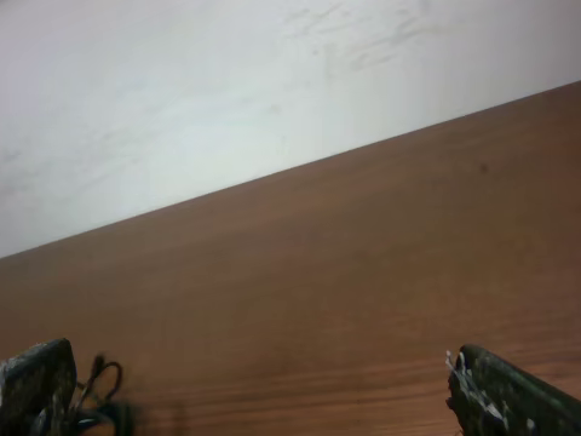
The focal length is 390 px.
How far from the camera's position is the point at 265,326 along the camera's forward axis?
14.06 inches

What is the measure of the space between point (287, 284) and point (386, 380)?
0.492ft

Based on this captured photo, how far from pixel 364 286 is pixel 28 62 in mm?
586

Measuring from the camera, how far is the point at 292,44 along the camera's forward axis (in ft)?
1.798

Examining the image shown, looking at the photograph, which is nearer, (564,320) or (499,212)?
(564,320)

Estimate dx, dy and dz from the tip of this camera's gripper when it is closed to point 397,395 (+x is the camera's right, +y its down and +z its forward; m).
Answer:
(0.076, 0.083, 0.169)

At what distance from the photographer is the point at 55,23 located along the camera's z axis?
53.7cm

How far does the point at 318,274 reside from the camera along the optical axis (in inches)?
15.57

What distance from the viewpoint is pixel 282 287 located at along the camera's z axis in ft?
1.296

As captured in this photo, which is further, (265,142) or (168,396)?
(265,142)

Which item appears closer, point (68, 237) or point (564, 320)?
point (564, 320)

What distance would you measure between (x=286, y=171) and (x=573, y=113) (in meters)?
0.386

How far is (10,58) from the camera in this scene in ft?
1.845

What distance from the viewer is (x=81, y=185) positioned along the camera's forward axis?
670 mm

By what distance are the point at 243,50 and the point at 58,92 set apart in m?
0.300

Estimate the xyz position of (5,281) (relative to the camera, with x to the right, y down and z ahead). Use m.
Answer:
(-0.495, 0.110, 0.649)

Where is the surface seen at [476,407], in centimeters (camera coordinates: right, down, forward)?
(4.0, 4.1, 8.7)

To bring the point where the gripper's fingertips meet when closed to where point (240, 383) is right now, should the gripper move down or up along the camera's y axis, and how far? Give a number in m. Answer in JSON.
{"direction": "down", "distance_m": 0.097}

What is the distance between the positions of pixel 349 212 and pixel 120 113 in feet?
1.295

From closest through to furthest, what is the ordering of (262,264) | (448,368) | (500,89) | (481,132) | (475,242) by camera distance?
(448,368) < (475,242) < (262,264) < (481,132) < (500,89)

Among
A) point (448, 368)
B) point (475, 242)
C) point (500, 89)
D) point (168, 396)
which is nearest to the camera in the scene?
point (448, 368)

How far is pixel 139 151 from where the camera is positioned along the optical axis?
0.635 metres

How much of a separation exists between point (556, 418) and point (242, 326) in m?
0.321

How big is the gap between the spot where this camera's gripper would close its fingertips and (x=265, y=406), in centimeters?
21.8

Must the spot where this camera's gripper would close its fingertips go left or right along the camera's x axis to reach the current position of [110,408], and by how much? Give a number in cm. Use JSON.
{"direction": "left", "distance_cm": 14.9}

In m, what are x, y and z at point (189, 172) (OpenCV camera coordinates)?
(-0.170, -0.076, 0.653)

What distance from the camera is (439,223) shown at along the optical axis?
40.3 centimetres
